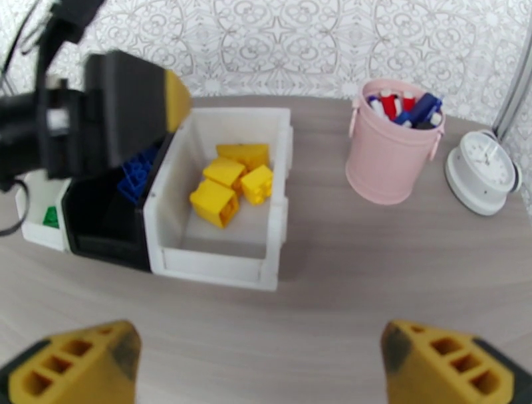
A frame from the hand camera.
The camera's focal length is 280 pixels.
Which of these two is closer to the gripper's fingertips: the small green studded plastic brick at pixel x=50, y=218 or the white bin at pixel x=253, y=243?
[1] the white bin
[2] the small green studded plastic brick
1
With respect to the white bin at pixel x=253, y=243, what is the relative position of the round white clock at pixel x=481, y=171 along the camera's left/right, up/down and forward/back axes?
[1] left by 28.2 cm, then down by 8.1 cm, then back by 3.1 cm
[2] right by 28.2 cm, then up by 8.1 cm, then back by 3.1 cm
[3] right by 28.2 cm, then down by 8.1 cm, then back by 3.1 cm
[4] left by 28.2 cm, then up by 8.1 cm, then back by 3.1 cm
2
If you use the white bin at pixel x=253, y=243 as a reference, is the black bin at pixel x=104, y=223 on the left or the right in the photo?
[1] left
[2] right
1
